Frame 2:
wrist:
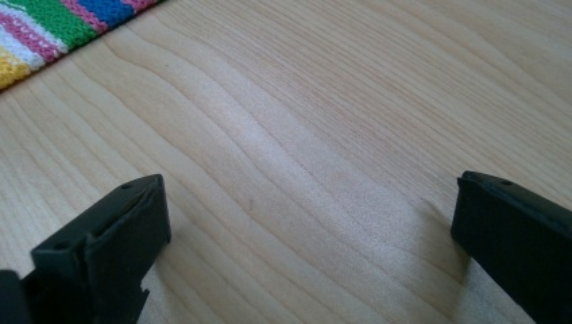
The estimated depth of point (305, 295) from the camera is 9 cm.
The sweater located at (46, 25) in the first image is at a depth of 13 cm.
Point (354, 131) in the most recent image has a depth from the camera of 12 cm.
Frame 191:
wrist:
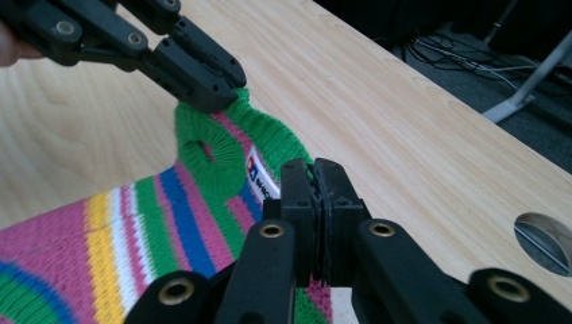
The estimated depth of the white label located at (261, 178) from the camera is 14 cm.
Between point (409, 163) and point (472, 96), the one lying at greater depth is point (472, 96).
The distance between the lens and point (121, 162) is 23 cm.
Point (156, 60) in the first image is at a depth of 13 cm.
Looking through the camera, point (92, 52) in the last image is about 11 cm away.
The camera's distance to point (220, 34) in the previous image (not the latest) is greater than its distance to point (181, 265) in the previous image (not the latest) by 5 cm.
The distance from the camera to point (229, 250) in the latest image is 19 cm.
